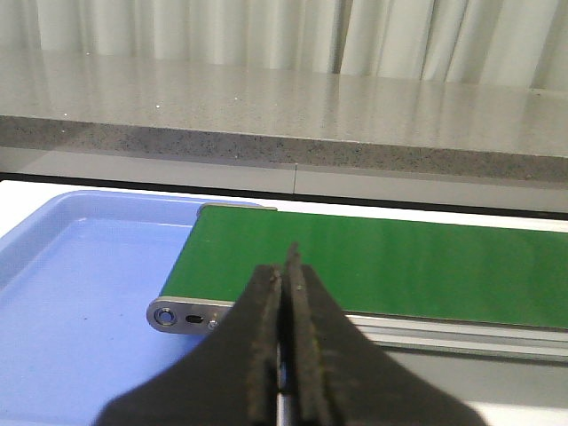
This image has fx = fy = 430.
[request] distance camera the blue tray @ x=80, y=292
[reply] Looking through the camera, the blue tray @ x=80, y=292 is about 15.7 in away.
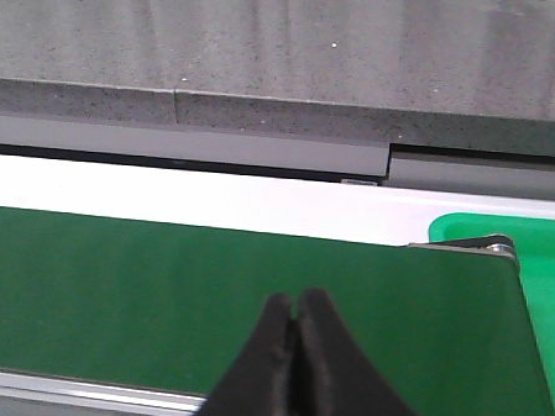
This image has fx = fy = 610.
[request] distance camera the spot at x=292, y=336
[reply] Looking through the camera, the spot at x=292, y=336 is about 3.8 in away.
